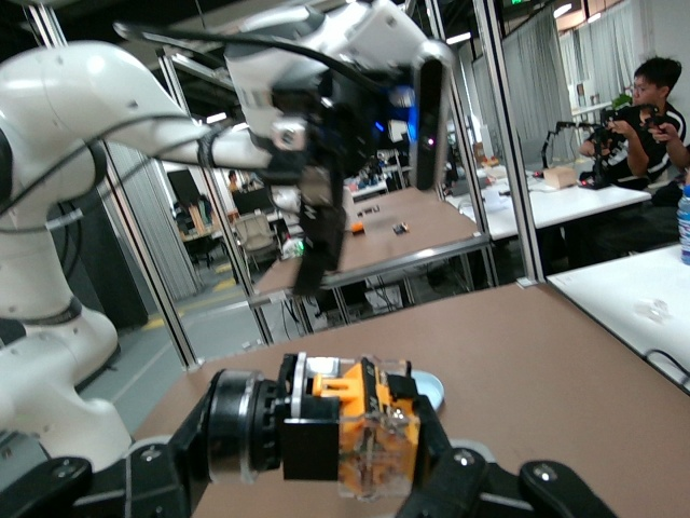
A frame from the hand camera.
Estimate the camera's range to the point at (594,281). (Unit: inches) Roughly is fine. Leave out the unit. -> 46
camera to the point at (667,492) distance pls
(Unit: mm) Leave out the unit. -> 543
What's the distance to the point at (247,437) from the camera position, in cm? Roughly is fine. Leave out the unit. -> 12
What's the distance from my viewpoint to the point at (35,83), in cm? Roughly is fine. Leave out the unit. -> 44
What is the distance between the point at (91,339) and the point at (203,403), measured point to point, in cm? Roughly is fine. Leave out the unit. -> 70
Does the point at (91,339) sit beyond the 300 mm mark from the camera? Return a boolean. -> true
